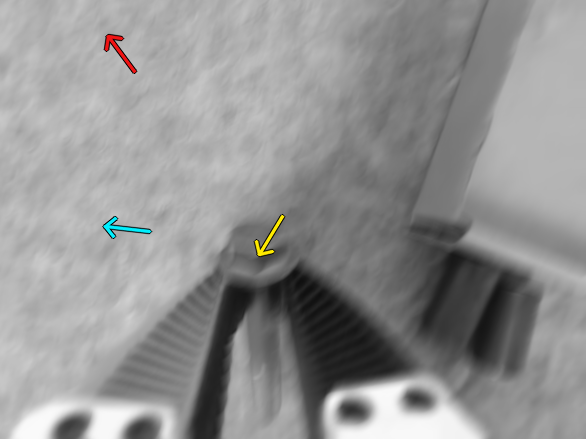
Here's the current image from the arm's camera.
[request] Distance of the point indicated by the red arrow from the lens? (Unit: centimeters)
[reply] 15.7 cm
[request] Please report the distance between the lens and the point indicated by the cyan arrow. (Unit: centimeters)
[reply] 15.6 cm
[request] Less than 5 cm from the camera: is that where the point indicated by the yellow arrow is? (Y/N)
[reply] N
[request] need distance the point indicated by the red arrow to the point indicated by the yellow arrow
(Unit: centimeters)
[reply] 11.2 cm
